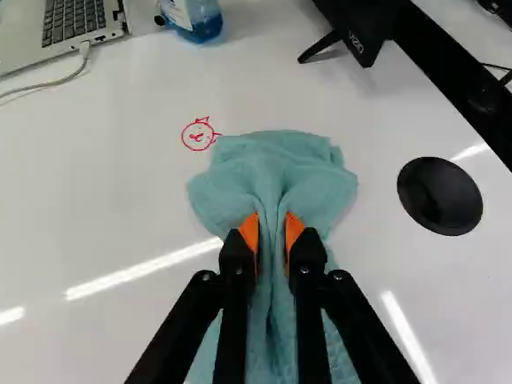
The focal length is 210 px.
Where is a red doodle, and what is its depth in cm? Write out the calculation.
Pixel: (200, 134)
Edges: (184, 146), (212, 127)
Size in the image = √((212 - 184)² + (146 - 127)²) = 34 px
Actual size ≈ 4.1 cm
Depth = focal length × actual size / size in the image = 210 × 4.1 / 34 = 25.3 cm
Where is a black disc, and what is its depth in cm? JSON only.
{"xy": [438, 195], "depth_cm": 22.6}
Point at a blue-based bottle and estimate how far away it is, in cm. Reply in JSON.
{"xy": [187, 2], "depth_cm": 27.0}
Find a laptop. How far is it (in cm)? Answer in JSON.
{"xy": [66, 4], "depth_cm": 35.0}
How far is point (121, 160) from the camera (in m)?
0.248
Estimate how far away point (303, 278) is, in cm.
12.2
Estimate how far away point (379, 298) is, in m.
0.192
